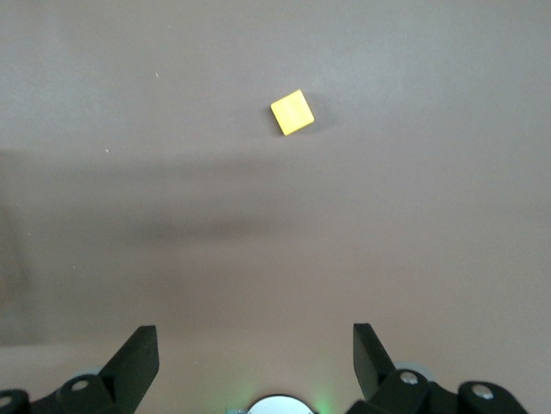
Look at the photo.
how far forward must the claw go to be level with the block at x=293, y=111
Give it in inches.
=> about 14.0 in
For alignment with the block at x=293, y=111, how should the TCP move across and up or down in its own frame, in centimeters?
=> 3.7 cm right; 16.4 cm up
